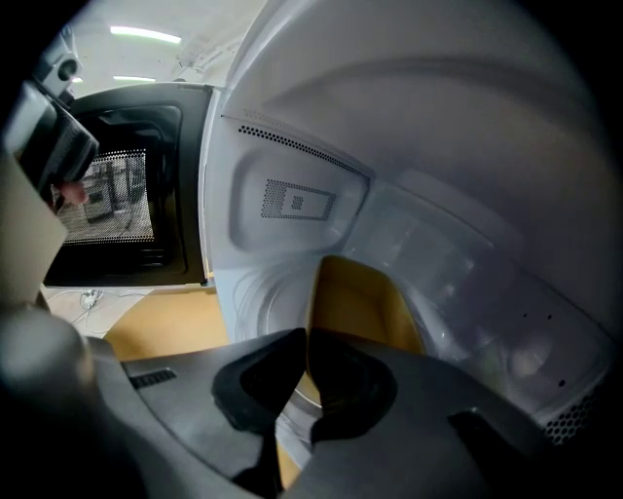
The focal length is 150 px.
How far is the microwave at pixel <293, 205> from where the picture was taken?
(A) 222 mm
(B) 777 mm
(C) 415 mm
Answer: (A)
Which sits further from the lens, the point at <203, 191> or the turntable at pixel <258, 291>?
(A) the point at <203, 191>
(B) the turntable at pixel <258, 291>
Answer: (B)
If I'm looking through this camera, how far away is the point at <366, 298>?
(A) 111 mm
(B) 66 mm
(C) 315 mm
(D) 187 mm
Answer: (D)
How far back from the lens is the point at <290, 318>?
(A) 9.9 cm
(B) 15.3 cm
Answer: (B)
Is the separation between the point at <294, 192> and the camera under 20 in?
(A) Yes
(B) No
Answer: (A)
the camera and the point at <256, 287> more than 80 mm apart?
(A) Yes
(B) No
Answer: (A)
